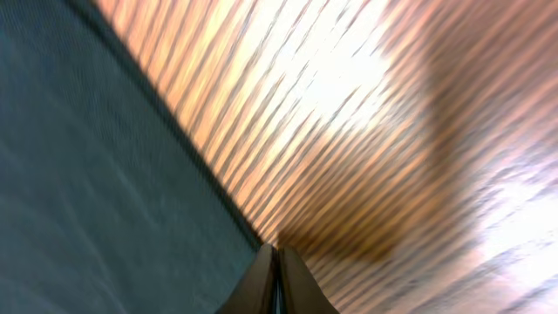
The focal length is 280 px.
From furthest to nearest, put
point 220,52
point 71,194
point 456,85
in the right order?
point 71,194 > point 220,52 > point 456,85

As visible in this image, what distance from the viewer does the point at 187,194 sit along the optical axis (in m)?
0.11

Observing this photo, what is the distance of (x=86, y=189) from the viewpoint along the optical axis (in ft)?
0.46

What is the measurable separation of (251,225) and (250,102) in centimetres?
4.6

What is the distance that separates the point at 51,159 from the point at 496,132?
186mm

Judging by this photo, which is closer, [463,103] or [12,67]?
[463,103]

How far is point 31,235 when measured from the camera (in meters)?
0.18

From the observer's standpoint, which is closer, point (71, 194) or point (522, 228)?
point (522, 228)

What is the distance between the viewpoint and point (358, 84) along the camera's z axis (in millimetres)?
76

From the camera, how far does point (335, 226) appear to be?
9.2 centimetres

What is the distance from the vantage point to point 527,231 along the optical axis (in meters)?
0.07

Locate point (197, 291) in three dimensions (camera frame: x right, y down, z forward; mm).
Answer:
(-36, 62, 129)

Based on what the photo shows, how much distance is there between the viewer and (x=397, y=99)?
7.4 cm

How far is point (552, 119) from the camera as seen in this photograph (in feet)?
0.21

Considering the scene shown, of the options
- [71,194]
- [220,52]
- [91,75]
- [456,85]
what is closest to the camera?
[456,85]

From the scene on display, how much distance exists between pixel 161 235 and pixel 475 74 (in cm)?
12.9

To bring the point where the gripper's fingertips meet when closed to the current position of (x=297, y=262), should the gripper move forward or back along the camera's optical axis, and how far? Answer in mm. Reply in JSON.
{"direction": "back", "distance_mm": 17}

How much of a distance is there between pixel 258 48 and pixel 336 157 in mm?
40

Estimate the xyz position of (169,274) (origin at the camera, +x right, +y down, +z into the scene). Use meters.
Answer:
(-0.051, 0.056, 0.134)

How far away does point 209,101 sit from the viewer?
9.6cm

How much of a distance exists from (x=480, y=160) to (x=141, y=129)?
0.11m

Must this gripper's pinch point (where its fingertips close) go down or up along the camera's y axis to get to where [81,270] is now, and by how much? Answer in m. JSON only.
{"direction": "down", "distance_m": 0.033}

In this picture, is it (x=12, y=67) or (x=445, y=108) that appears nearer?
(x=445, y=108)

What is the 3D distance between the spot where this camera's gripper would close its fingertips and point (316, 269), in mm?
16

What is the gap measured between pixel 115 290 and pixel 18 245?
88mm

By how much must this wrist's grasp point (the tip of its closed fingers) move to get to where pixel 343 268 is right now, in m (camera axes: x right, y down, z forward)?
(0.023, 0.003, 0.001)

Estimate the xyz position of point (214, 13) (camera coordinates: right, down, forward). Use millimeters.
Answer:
(-19, -43, 86)
